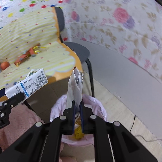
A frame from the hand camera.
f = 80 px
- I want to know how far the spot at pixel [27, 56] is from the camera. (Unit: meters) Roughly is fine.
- approx. 0.36 meters
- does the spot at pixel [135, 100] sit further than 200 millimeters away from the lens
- yes
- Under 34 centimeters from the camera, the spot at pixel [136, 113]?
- no
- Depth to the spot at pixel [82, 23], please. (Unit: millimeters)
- approx. 565 millimeters
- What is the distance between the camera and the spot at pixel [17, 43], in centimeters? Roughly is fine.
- approx. 37 centimeters
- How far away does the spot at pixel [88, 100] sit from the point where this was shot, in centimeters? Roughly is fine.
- approx. 41 centimeters
